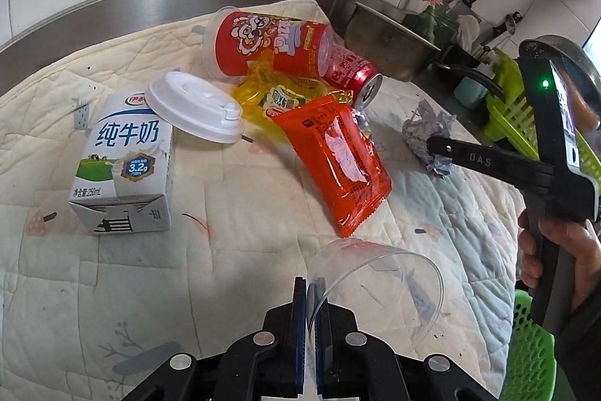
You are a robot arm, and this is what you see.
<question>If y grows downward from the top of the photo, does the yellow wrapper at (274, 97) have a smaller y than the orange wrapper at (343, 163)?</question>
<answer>Yes</answer>
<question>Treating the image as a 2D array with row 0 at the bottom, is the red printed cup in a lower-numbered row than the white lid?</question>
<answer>No</answer>
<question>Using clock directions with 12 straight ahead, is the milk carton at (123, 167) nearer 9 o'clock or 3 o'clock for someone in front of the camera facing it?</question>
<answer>3 o'clock</answer>
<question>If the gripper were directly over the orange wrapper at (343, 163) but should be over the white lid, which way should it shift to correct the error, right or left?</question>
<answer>Left</answer>
